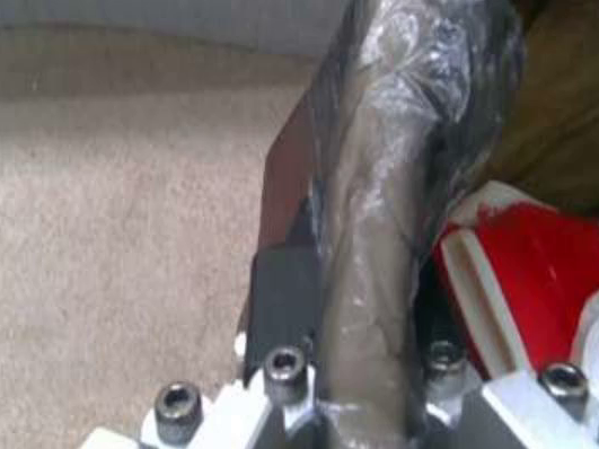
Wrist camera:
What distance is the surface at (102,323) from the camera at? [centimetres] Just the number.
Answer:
52.9
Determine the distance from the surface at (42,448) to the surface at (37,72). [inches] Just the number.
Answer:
14.8
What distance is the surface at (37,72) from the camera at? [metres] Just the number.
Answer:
0.688
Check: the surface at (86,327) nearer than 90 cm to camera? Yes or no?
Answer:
Yes.
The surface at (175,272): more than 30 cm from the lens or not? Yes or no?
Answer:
Yes.
